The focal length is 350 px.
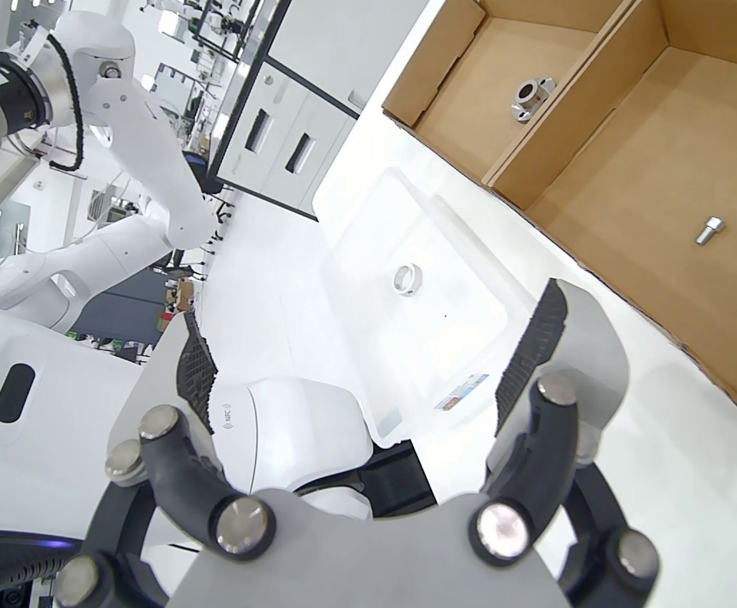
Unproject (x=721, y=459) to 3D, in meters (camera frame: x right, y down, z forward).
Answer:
(0.240, 0.107, 0.214)

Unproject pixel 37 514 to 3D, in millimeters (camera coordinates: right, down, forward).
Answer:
(-318, 202, 313)

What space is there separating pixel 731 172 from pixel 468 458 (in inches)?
13.74

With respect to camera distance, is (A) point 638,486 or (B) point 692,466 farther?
(A) point 638,486

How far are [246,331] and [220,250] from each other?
1.949 meters

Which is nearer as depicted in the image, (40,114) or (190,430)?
(190,430)

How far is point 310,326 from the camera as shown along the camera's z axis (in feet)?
7.921

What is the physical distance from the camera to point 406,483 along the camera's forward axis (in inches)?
19.91

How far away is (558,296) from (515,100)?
1.458 ft

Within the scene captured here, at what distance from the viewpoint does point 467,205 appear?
1.506ft

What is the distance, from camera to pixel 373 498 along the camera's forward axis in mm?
498

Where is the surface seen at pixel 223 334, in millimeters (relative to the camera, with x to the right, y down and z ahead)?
(-1744, 350, 4017)

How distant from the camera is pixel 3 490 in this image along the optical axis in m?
0.298

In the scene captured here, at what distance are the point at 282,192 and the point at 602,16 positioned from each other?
0.936 meters

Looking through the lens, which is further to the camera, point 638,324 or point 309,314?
point 309,314

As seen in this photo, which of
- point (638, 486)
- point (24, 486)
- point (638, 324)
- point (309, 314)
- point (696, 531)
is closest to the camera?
point (696, 531)

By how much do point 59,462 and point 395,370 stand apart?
0.388 metres

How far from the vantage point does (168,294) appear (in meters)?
4.900

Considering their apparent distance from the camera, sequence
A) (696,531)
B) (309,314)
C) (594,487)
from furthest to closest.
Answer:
(309,314), (696,531), (594,487)

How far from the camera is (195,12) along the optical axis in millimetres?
2592

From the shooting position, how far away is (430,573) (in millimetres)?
54

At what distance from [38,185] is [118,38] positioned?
691.3 cm

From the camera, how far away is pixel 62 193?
5.193m
